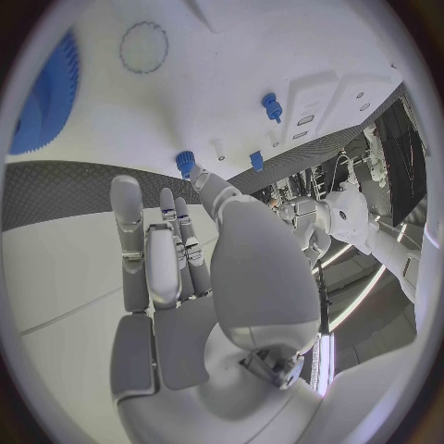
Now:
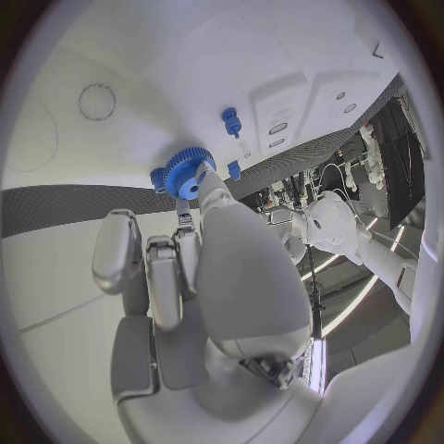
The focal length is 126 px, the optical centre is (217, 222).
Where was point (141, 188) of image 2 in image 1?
[160, 174]
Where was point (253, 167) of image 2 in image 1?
[274, 159]
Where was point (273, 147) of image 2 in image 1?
[296, 139]
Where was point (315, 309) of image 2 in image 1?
[323, 304]
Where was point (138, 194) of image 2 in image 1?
[156, 182]
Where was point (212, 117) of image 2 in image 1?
[253, 100]
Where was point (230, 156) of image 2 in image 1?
[256, 146]
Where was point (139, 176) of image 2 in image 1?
[161, 159]
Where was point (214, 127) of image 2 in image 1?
[252, 110]
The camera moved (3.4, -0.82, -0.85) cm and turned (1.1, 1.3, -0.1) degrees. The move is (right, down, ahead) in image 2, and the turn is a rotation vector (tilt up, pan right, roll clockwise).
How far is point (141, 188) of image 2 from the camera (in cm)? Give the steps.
In image 1: (160, 174)
Lens distortion: too large to triangulate
Depth by eye ≈ 16.1 cm
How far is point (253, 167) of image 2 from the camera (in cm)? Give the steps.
In image 1: (274, 159)
Lens distortion: too large to triangulate
Depth by eye ≈ 27.0 cm
